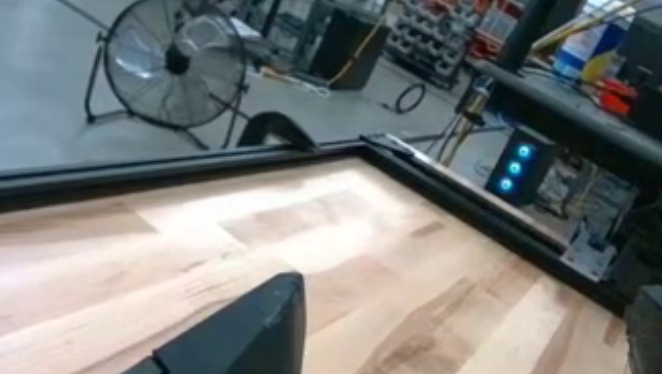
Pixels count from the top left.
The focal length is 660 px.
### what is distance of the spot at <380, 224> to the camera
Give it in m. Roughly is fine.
0.67 metres

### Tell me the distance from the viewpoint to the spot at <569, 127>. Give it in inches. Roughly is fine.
40 inches

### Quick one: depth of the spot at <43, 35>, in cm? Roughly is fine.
312 centimetres

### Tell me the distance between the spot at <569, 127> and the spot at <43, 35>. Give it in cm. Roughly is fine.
274 centimetres

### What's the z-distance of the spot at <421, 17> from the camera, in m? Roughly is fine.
4.24 metres

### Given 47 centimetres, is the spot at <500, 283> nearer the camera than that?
No

